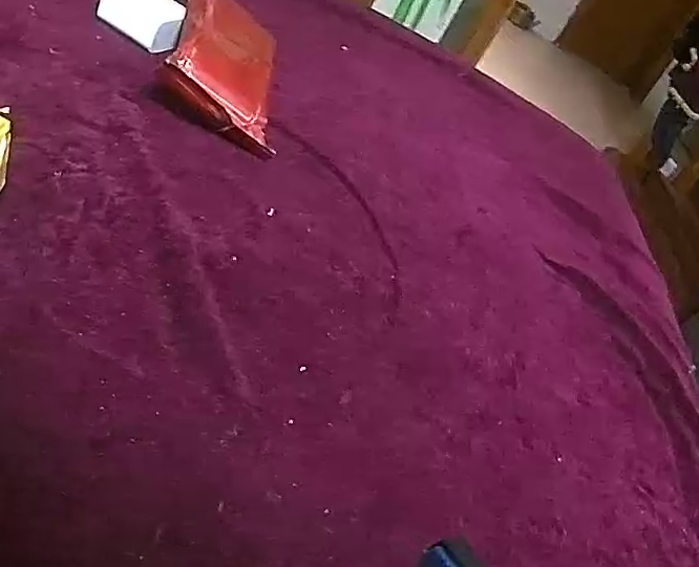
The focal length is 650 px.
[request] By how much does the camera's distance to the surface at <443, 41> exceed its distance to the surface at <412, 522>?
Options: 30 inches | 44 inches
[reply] 44 inches
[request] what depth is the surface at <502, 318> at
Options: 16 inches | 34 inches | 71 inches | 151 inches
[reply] 16 inches
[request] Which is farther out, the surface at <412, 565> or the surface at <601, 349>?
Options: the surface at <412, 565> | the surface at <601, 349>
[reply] the surface at <601, 349>
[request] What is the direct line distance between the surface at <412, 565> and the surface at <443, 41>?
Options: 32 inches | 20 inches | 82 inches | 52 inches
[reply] 52 inches
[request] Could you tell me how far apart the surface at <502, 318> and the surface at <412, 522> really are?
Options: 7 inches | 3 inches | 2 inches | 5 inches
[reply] 7 inches
